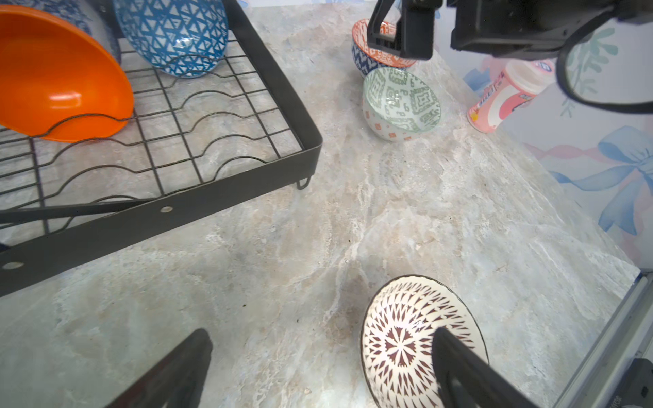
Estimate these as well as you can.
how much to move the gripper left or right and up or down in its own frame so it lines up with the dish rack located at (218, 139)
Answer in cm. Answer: 12.9 cm left / 3.1 cm up
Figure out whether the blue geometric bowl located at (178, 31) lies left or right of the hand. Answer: Left
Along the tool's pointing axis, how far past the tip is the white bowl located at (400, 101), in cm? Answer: 34.6 cm
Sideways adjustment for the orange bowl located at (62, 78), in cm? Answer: 24.9 cm left
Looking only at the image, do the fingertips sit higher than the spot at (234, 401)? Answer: Yes
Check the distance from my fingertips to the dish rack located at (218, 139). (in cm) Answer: 27.8 cm
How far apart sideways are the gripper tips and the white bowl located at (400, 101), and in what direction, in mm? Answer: 134 mm right
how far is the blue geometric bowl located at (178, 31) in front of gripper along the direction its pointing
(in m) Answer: 0.324 m
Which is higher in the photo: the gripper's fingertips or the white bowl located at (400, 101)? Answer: The white bowl located at (400, 101)
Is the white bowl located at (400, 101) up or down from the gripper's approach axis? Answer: Up
